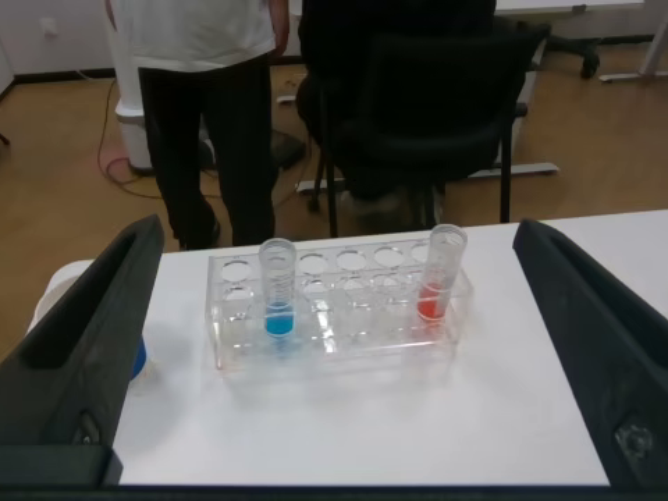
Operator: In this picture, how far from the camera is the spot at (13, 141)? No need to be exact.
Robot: About 218 centimeters.
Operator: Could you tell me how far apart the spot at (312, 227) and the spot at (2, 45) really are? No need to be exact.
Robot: About 250 centimeters.
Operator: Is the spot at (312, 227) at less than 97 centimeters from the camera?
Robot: No.
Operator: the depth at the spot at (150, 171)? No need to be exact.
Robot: About 199 centimeters.
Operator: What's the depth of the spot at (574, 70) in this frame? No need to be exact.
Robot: About 305 centimeters.
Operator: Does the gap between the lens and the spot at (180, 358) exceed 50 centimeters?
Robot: No.
